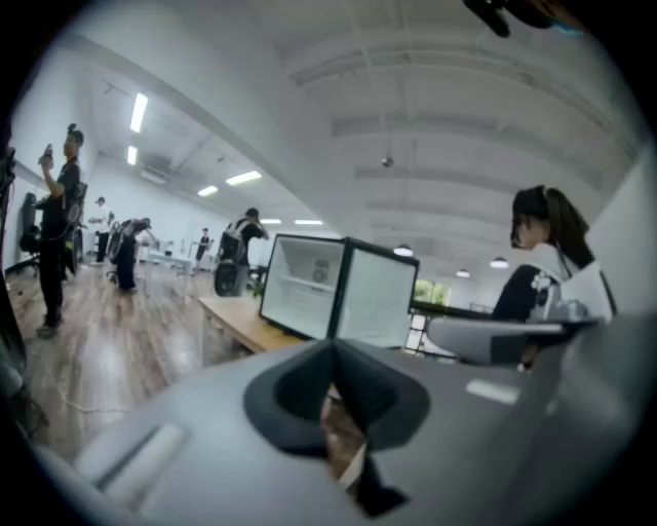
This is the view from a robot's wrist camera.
Depth estimate for pixel (210, 233), please.
(1) 10.2 metres
(2) 4.4 metres
(3) 6.7 metres
(2)
i need the depth for pixel (264, 300)
(1) 0.4 metres
(2) 1.5 metres
(3) 3.0 metres
(4) 0.7 metres
(4)
Is pixel (272, 149) at a shallower depth than pixel (334, 214)?
(1) No
(2) Yes
(2)
